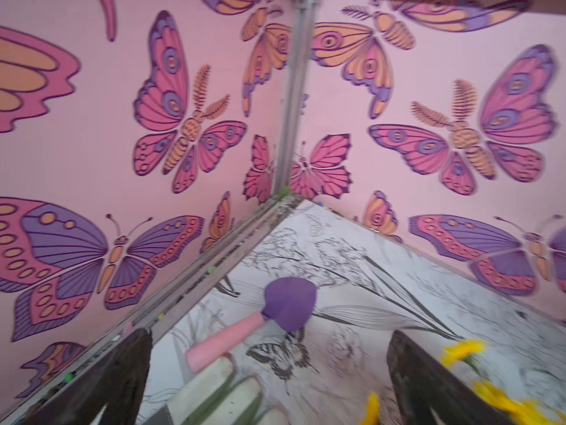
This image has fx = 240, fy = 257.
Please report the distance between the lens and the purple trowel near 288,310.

35.3 cm

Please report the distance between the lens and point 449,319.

39.5 cm

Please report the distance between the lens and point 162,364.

29.1 cm

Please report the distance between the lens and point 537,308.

44.0 cm

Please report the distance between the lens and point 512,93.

36.5 cm

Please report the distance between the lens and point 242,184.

49.5 cm

